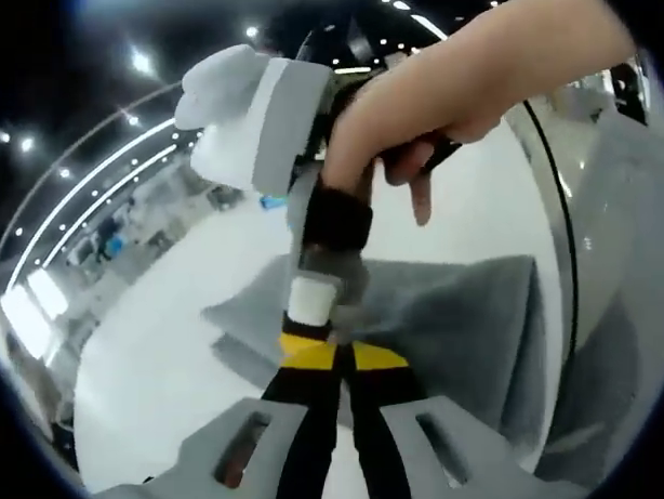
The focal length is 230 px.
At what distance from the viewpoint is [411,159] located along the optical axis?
0.111m

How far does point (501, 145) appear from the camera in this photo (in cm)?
44.2

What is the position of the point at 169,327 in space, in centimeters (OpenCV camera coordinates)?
(-31.6, 15.0, 34.3)

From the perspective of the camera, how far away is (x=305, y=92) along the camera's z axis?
2.93 inches

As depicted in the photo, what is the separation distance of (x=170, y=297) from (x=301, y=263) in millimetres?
525

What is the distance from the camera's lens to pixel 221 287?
386 millimetres

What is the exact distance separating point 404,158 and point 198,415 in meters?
0.312

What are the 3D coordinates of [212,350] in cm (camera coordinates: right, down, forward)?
(-16.2, 13.6, 25.9)

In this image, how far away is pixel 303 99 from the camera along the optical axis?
2.96 inches

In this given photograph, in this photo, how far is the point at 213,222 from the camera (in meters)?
0.854

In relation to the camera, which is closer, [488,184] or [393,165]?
[393,165]

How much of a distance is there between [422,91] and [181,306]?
0.504m

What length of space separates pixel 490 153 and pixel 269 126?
56.6cm

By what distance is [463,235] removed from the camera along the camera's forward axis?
258mm

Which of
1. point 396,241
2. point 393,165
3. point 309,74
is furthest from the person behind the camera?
point 396,241

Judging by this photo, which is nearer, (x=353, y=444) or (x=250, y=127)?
(x=250, y=127)

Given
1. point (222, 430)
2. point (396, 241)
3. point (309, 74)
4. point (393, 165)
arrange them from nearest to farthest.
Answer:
point (222, 430) < point (309, 74) < point (393, 165) < point (396, 241)

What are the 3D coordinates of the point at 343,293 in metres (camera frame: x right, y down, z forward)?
(0.006, 0.023, 0.119)

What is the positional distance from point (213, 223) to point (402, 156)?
881mm

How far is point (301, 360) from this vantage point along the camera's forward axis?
0.300 feet

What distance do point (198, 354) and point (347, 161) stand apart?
31.8 cm

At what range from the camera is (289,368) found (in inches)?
3.32

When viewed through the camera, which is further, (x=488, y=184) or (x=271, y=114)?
(x=488, y=184)
